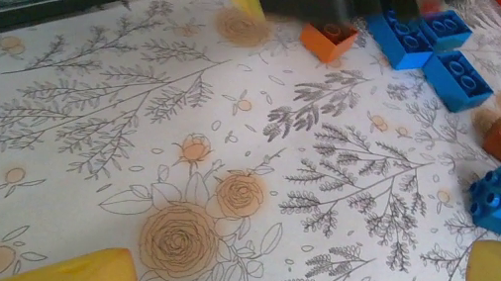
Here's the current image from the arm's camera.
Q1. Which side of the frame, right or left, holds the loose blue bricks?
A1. right

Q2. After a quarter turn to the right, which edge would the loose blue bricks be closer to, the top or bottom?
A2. bottom

